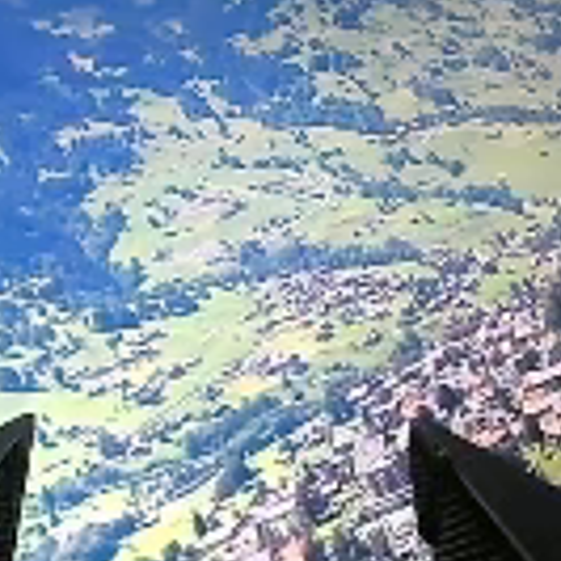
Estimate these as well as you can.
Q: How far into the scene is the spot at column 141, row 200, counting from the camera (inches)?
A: The spot at column 141, row 200 sits about 23.0 inches away.
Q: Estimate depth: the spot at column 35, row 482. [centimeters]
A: Looks like 49.8 centimeters.
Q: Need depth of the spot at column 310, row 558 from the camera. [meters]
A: That's 0.519 meters.
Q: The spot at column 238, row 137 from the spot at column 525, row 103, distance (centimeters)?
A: 20.9 centimeters or so.
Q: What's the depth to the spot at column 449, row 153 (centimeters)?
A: 66.3 centimeters.
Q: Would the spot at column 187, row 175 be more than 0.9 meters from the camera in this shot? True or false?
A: false
